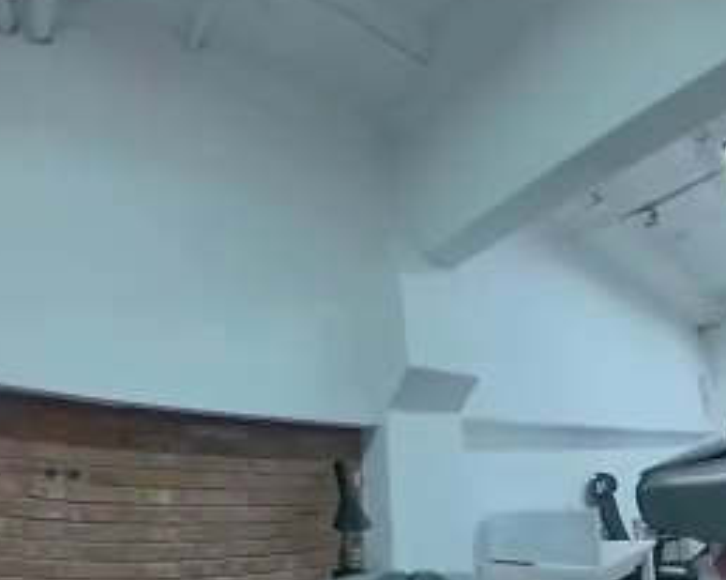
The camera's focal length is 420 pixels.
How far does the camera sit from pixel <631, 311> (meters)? 3.98 meters.
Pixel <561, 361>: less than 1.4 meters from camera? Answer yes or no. No.
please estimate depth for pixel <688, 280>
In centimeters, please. 430 centimeters.
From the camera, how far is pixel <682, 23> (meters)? 1.03 meters.
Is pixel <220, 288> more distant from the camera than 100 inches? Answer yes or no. No.
